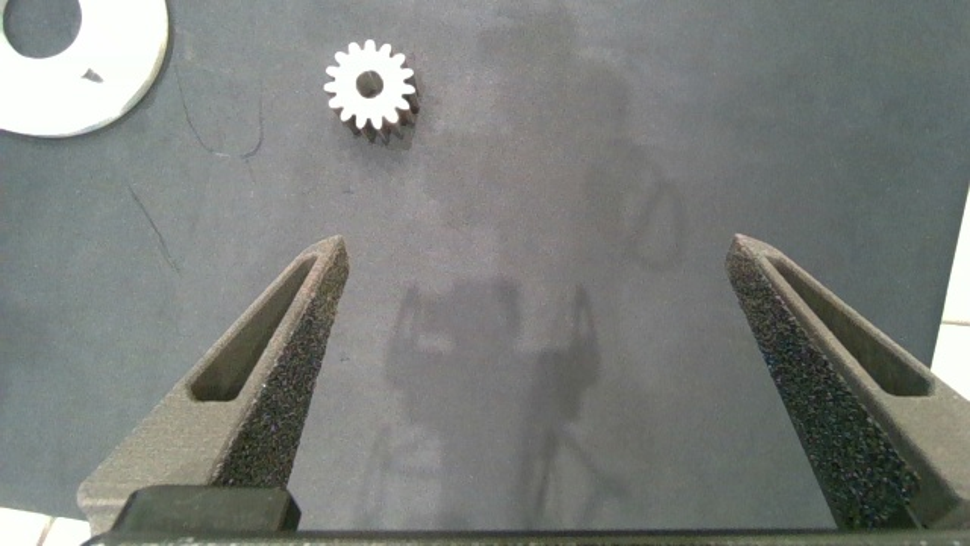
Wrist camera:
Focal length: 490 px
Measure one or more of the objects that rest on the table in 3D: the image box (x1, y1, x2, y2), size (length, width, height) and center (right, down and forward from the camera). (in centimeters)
- white gear: [323, 39, 417, 133], [4.9, 4.6, 3.3], [-6.3, -10.3, 28.9] cm

